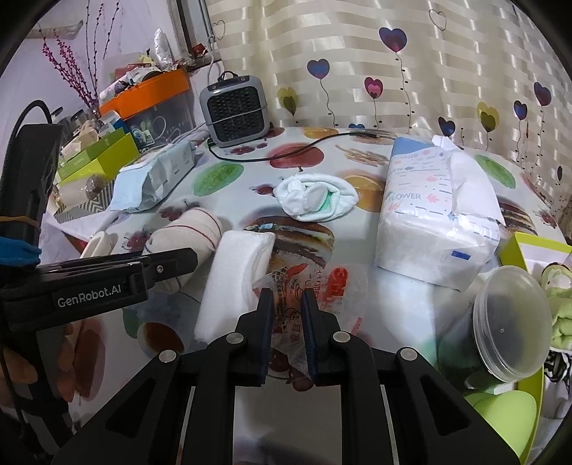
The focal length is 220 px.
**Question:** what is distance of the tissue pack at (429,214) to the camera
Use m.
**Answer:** Estimated at 0.112 meters.

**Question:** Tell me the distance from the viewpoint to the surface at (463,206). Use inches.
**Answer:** I'd estimate 4.1 inches.

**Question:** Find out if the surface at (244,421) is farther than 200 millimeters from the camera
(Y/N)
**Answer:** N

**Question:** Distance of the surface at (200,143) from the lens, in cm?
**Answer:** The depth is 47.8 centimeters.

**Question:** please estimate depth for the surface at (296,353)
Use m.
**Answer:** The camera is 0.123 meters from the surface at (296,353).

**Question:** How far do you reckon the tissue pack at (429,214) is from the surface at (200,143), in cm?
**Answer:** About 51.9 centimeters.

